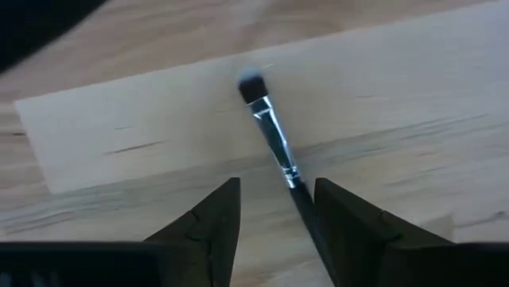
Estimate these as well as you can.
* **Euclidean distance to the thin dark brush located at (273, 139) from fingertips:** 2.3 cm
